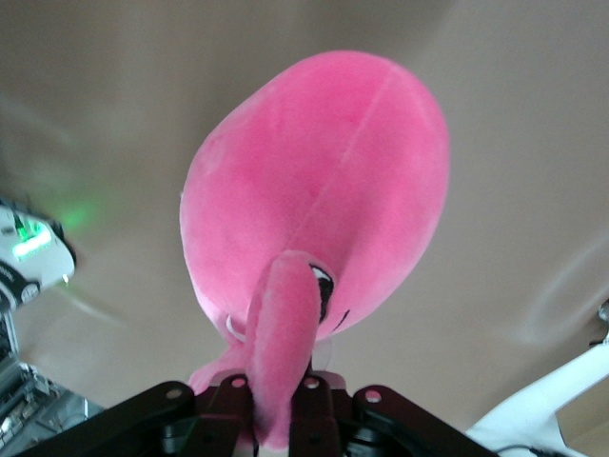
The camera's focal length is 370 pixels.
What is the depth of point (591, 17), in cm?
34.7
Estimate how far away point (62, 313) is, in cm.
99.0
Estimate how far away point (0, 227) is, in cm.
73.0
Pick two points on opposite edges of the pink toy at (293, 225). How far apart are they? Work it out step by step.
True size ≈ 15.7 cm
Edges: (219, 330), (404, 69)
Apparent size = √((404 − 219)² + (330 − 69)²) = 320 px
